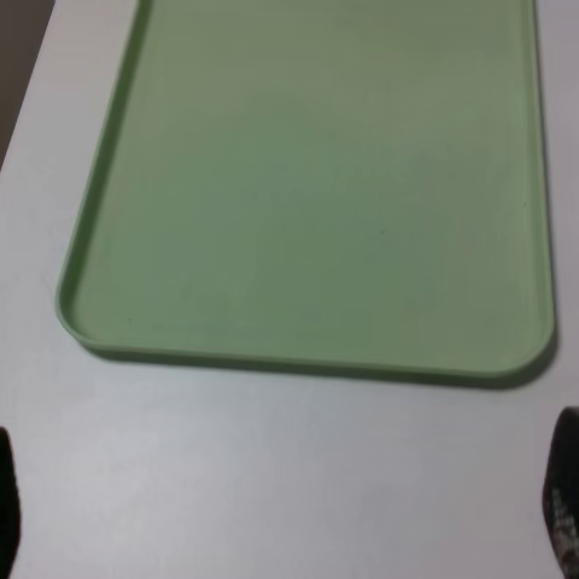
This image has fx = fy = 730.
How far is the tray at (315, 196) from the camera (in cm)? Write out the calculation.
Physical span ≈ 26.9 cm
Edge pixels: (87, 191), (545, 191)
Span in pixels = 545 - 87 = 458 px
Distance = focal length · physical span / span in pixels = 730 · 26.9 / 458 = 42.9 cm
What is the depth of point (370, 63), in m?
0.481
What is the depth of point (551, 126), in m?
0.440
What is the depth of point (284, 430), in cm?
37.4
